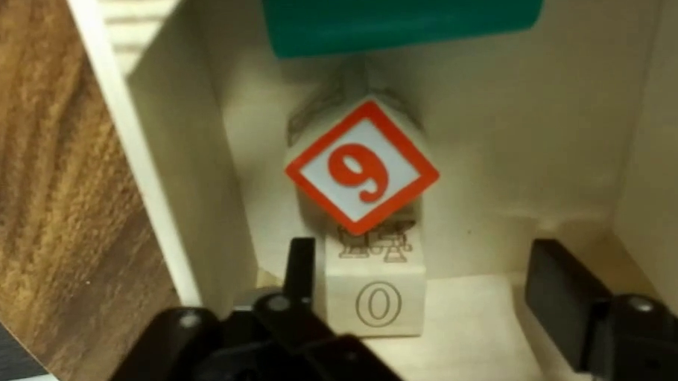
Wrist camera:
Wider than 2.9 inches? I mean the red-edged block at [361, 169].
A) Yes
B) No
B
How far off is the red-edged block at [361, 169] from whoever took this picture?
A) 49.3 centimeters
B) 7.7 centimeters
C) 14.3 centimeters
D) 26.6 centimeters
C
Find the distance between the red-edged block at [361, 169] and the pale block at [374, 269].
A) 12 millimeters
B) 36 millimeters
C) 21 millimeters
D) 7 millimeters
B
